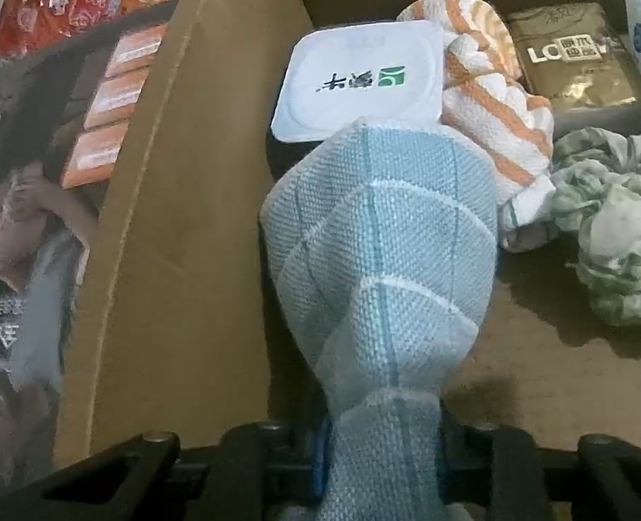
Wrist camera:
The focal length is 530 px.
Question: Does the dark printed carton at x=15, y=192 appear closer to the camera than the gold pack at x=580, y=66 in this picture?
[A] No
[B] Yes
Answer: A

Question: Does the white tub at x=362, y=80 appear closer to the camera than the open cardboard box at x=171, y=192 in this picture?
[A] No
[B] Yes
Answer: A

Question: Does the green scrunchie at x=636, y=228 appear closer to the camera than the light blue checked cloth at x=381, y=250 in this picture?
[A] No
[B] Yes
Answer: A

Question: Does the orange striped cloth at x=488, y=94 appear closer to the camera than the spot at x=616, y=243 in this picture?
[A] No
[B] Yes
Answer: A

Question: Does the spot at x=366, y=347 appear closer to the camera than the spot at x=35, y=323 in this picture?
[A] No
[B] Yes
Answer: B

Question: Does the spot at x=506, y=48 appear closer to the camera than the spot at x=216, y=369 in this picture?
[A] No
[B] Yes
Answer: A

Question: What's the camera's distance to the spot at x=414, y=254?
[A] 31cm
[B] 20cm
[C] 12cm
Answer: C

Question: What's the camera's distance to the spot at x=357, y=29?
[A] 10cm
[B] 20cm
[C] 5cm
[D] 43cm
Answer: B

